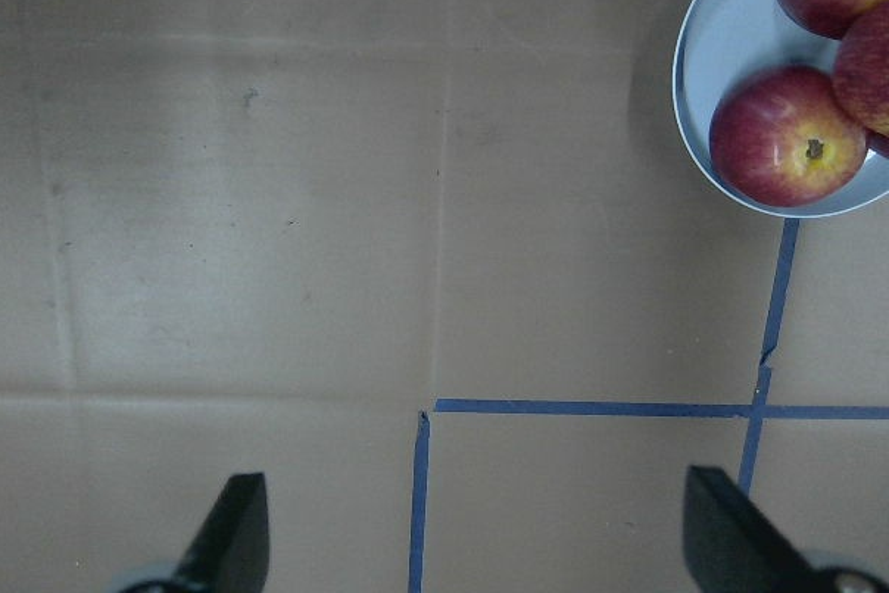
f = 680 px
Operator: Give me the range from the camera to the apple at (786,144).
Robot: Maybe 0.365 meters.
Operator: How far left or right, up or down, and forward or back must the fingertips move to reach the plate at (736,33)?
Robot: 0.176 meters to the right, 0.157 meters up and 0.271 meters forward in the gripper frame.
Operator: Report the horizontal and vertical correction that brings the gripper in line with the apple at (786,144).
Robot: 0.182 meters to the right and 0.088 meters up to line up with the apple at (786,144).
